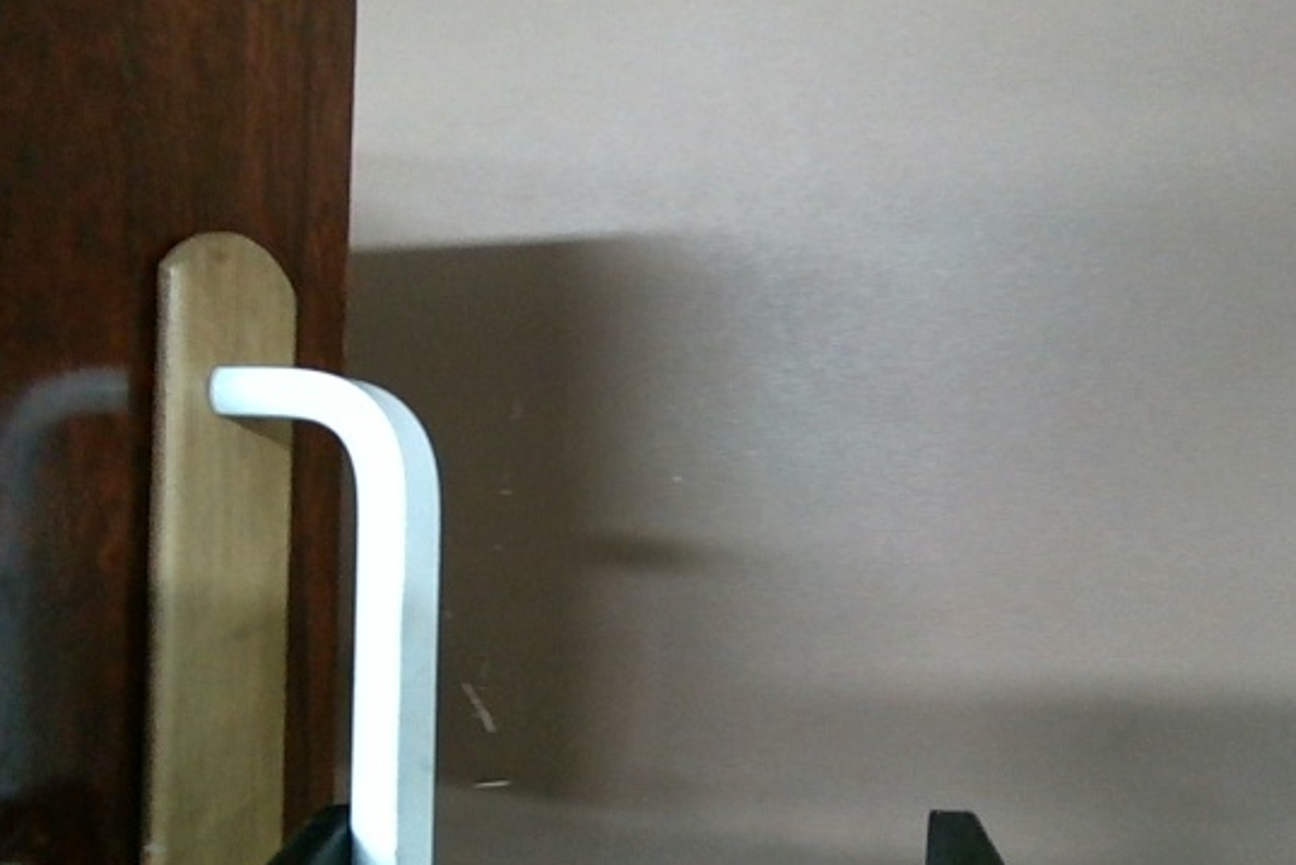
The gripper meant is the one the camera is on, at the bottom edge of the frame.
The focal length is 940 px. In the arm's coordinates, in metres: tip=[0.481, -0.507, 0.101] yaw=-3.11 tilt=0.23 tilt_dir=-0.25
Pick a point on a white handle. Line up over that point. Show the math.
White handle: at (393, 685)
Going straight down, the gripper lands at: (761, 680)
Offset right in the picture ≈ -0.030 m
Offset up in the picture ≈ 0.033 m
Picture right, in the arm's axes = (cos(yaw), sin(yaw)) = (cos(-3.11), sin(-3.11)) = (-1.000, -0.032)
Picture up, in the arm's axes = (-sin(yaw), cos(yaw)) = (0.032, -1.000)
Move = offset right × picture right + offset up × picture up = -0.030 × (-1.000, -0.032) + 0.033 × (0.032, -1.000) = (0.031, -0.032) m
New position = tip + move = (0.481, -0.507) + (0.031, -0.032) = (0.512, -0.539) m
Distance to move = √(0.031² + (-0.032)²) = 0.045 m
Lined up already (within 0.02 m)? 0.045 ≥ 0.02, so no
